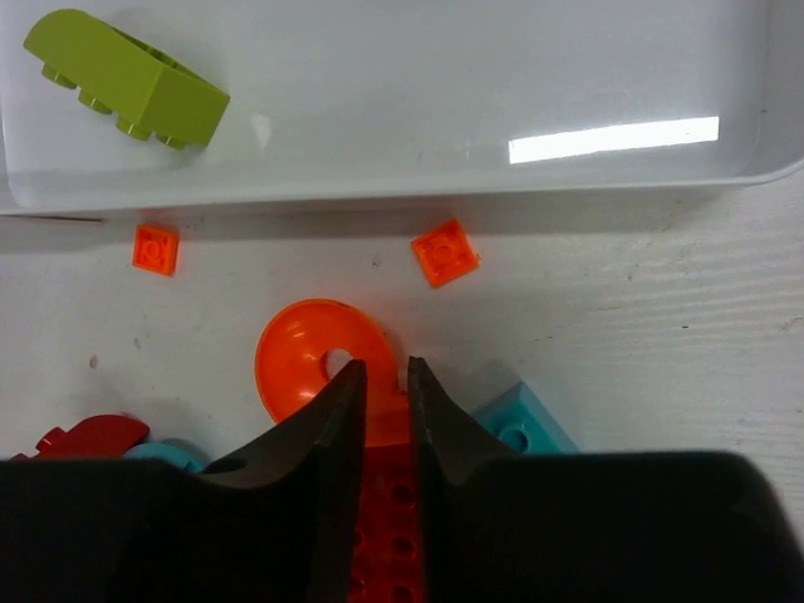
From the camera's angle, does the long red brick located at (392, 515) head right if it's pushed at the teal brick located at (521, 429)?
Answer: yes
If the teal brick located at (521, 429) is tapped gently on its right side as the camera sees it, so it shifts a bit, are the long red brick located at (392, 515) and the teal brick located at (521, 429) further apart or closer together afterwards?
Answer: closer together
